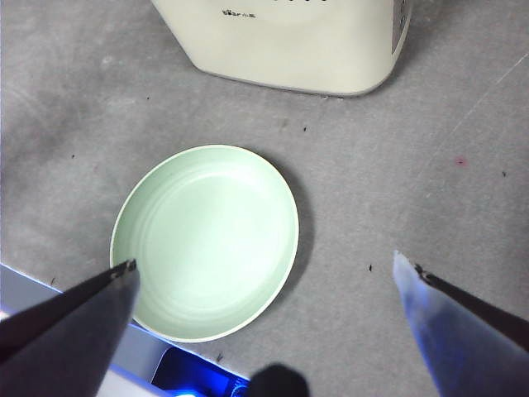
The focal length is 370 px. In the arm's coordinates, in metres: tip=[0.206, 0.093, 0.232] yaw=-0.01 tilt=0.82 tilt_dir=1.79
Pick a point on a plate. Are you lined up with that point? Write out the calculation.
Plate: at (208, 227)
Going straight down, the gripper lands at: (325, 327)
Gap right in the picture ≈ -0.117 m
Gap up in the picture ≈ 0.099 m
Picture right, in the arm's axes = (cos(yaw), sin(yaw)) = (cos(-0.01), sin(-0.01)) = (1.000, -0.010)
Picture up, in the arm's axes = (-sin(yaw), cos(yaw)) = (0.010, 1.000)
Move = gap right * picture right + gap up * picture up = -0.117 * (1.000, -0.010) + 0.099 * (0.010, 1.000) = (-0.116, 0.100) m
Goal = tip + move = (0.206, 0.093) + (-0.116, 0.100) = (0.090, 0.193) m
Length of the move = sqrt((-0.116)^2 + 0.100^2) = 0.153 m
Lined up (within 0.02 m)? 0.153 >= 0.02, so no
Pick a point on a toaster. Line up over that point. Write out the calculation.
Toaster: at (329, 47)
Going straight down, the gripper lands at: (325, 327)
Gap right in the picture ≈ 0.023 m
Gap up in the picture ≈ 0.226 m
Picture right, in the arm's axes = (cos(yaw), sin(yaw)) = (cos(-0.01), sin(-0.01)) = (1.000, -0.010)
Picture up, in the arm's axes = (-sin(yaw), cos(yaw)) = (0.010, 1.000)
Move = gap right * picture right + gap up * picture up = 0.023 * (1.000, -0.010) + 0.226 * (0.010, 1.000) = (0.025, 0.226) m
Goal = tip + move = (0.206, 0.093) + (0.025, 0.226) = (0.231, 0.319) m
Length of the move = sqrt(0.025^2 + 0.226^2) = 0.227 m
Lined up before moving (within 0.02 m)? 0.227 >= 0.02, so no
